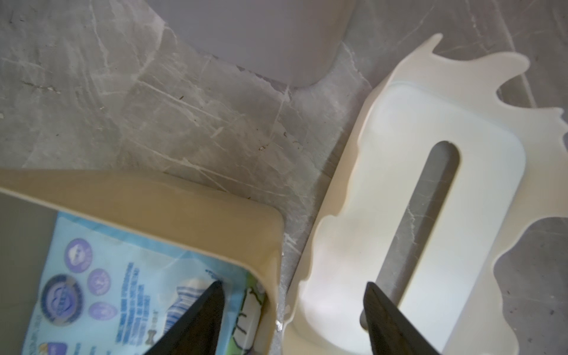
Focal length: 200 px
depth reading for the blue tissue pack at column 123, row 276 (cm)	9.3
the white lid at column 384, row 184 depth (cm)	14.5
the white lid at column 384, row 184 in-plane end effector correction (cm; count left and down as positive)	-6.8, -1.9
